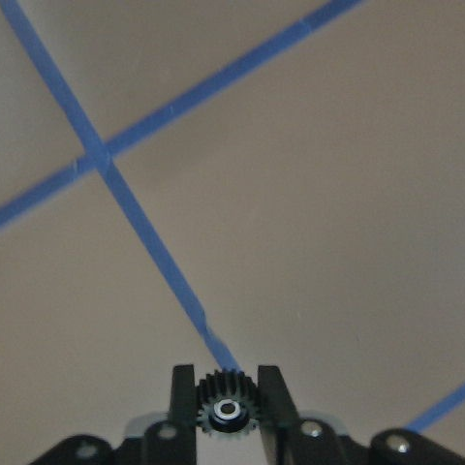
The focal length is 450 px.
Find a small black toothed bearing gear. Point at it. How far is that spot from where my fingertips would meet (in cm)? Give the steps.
Where the fingertips would meet: at (225, 394), depth ≈ 16.0 cm
Small black toothed bearing gear: at (228, 411), depth ≈ 14.7 cm
Ahead = object depth - fingertip depth = 14.7 - 16.0 = -1.3 cm
Right of the fingertips ≈ 0.0 cm
Down from the fingertips ≈ 0.1 cm
Distance = sqrt(ahead^2 + right^2 + down^2) = sqrt((-1.3)^2 + 0.0^2 + 0.1^2) = 1.3 cm
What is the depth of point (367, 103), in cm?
26.4
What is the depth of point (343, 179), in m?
0.267
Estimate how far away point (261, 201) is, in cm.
26.3
